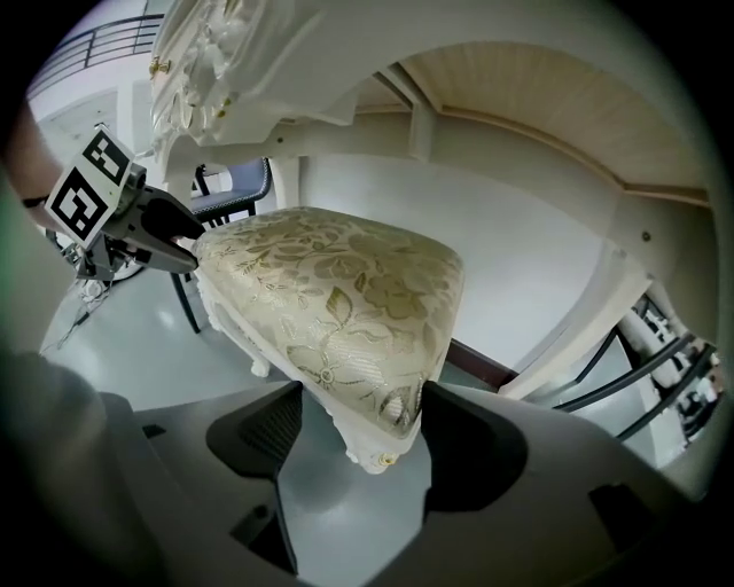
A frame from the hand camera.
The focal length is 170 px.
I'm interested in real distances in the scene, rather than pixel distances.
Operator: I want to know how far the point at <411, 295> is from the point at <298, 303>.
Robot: roughly 7.8 cm
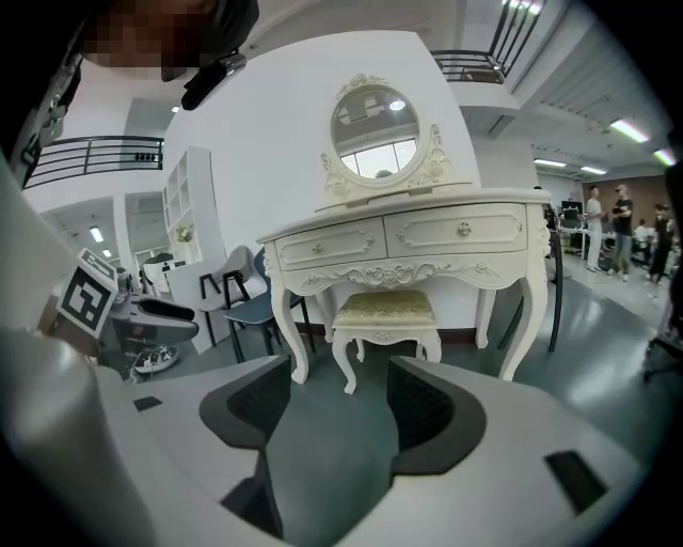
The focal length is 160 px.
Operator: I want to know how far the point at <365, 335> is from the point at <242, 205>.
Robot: roughly 125.0 cm
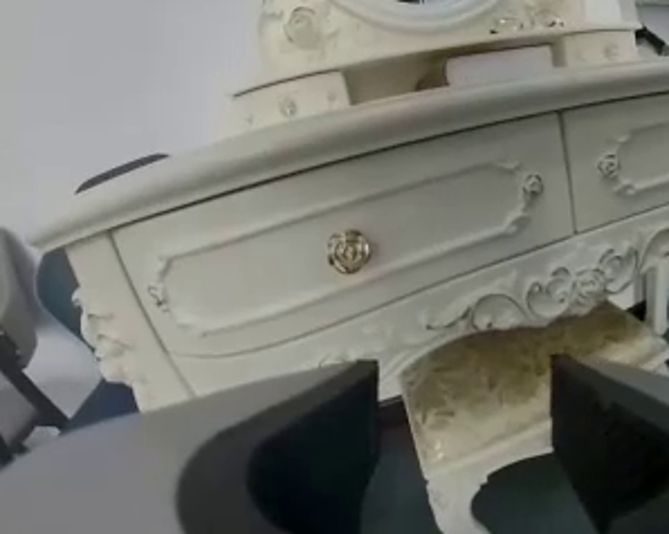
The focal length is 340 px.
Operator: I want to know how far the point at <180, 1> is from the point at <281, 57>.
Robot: roughly 23.4 cm
